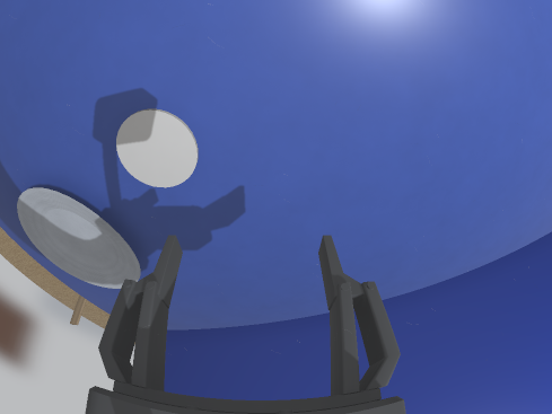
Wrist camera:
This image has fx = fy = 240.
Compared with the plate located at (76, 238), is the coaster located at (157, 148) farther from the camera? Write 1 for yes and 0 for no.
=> 0
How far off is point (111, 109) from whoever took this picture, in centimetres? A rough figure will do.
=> 19 centimetres
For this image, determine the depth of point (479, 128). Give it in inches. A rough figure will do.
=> 8 inches
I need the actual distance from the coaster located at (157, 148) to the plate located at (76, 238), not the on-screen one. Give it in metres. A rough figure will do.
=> 0.27 metres
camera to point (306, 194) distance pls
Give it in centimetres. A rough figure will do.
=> 28 centimetres
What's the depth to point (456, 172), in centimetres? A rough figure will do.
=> 26 centimetres
